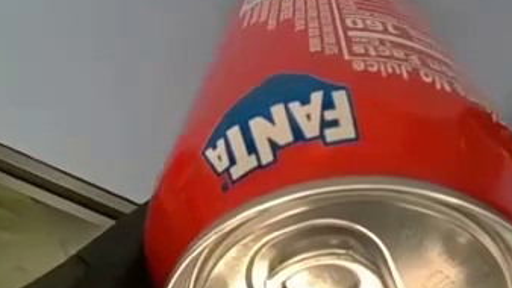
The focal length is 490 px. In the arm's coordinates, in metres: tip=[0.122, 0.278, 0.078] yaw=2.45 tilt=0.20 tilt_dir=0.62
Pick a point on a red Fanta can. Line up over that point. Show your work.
Red Fanta can: at (347, 128)
Going straight down, the gripper lands at: (335, 226)
Offset right in the picture ≈ -0.001 m
Offset up in the picture ≈ 0.041 m
Picture right, in the arm's axes = (cos(yaw), sin(yaw)) = (cos(2.45), sin(2.45)) = (-0.770, 0.638)
Picture up, in the arm's axes = (-sin(yaw), cos(yaw)) = (-0.638, -0.770)
Move = offset right × picture right + offset up × picture up = -0.001 × (-0.770, 0.638) + 0.041 × (-0.638, -0.770) = (-0.025, -0.032) m
Goal = tip + move = (0.122, 0.278) + (-0.025, -0.032) = (0.097, 0.246) m
Length of the move = √((-0.025)² + (-0.032)²) = 0.041 m
Lined up to begin with (within 0.02 m)? 0.041 ≥ 0.02, so no
